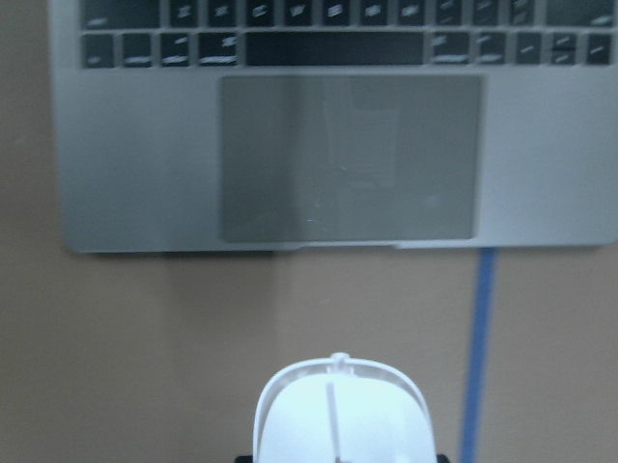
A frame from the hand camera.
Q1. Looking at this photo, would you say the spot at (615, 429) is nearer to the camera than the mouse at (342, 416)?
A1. no

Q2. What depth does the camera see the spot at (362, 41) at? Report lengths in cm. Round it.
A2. The depth is 23 centimetres.

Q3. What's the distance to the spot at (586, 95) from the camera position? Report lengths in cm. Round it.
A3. 24 centimetres from the camera.

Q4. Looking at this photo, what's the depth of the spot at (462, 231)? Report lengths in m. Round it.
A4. 0.25 metres, roughly.

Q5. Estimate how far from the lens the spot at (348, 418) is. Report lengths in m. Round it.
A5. 0.14 metres.

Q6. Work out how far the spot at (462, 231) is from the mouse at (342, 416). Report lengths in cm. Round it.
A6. About 15 centimetres apart.

